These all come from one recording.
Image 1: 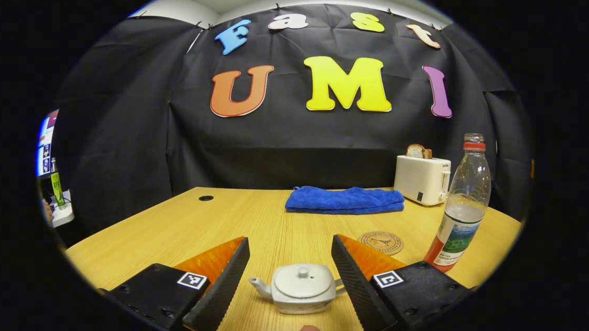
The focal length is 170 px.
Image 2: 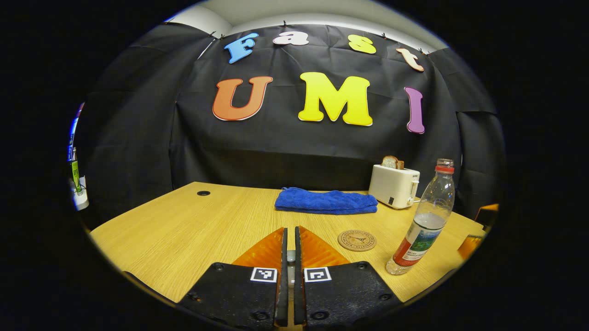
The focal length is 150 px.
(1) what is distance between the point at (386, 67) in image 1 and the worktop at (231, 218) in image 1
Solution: 83.7 cm
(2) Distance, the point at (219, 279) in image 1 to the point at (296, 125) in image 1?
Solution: 58.6 cm
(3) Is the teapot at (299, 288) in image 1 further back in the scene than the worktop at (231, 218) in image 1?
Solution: no
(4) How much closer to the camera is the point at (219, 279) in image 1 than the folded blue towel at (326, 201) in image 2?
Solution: 37.2 cm
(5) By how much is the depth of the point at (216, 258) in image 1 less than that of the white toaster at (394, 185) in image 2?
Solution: 33.1 cm
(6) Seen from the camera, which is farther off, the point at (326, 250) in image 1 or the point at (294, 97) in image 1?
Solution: the point at (294, 97) in image 1
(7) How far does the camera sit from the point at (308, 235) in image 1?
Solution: 29.6 cm
